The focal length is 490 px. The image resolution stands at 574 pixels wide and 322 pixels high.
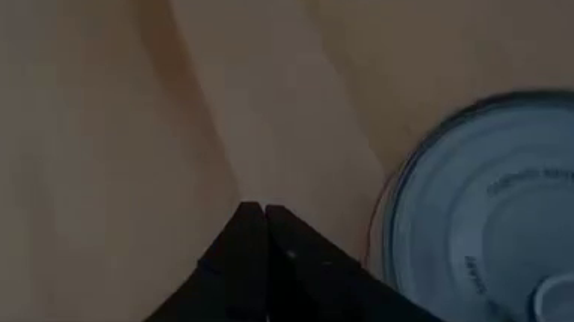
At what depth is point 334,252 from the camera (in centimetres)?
8.3

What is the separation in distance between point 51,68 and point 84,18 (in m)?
0.02

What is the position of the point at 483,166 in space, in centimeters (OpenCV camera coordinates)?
(4.9, 0.1, 13.0)

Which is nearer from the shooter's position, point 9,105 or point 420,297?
point 420,297

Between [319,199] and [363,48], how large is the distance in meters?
0.06

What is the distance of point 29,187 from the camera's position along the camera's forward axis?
16.3cm

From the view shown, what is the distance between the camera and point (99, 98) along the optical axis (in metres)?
0.17

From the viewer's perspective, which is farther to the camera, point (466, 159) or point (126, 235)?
point (126, 235)

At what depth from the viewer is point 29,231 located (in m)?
0.16

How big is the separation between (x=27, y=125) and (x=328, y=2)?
0.12 meters

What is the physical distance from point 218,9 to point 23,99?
82 millimetres

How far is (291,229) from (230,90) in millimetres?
91

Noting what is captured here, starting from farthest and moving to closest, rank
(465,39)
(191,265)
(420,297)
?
(465,39) > (191,265) > (420,297)

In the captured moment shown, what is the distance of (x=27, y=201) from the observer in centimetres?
16.2

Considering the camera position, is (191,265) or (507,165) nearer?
(507,165)

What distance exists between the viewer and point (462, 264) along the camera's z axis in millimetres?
125

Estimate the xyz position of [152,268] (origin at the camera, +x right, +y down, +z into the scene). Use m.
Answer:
(-0.044, 0.035, 0.155)

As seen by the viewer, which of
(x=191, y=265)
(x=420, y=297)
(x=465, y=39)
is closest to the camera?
(x=420, y=297)

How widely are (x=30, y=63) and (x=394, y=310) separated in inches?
6.66

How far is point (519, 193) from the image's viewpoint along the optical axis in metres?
0.13

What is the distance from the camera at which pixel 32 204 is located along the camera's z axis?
16.1 cm

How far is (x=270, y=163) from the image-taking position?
165mm

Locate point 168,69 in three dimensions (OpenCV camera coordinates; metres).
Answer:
(-0.044, -0.034, 0.175)
